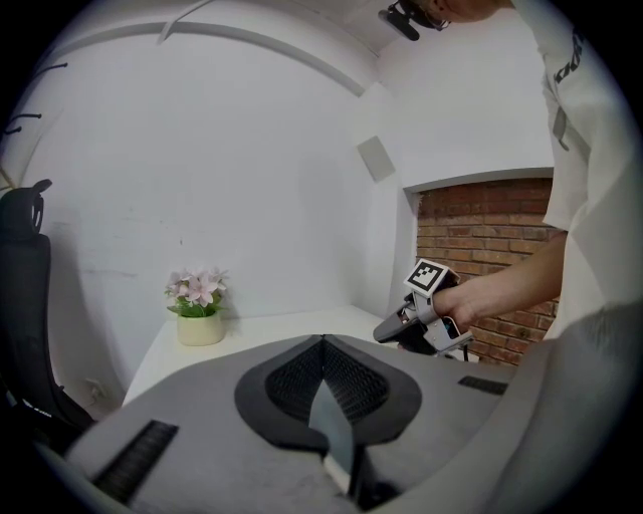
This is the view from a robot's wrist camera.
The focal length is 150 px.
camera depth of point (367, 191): 32.2 in.
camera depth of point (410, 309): 9.7 in.
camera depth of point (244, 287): 20.2 in.
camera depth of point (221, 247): 18.3 in.
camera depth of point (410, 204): 31.2 in.
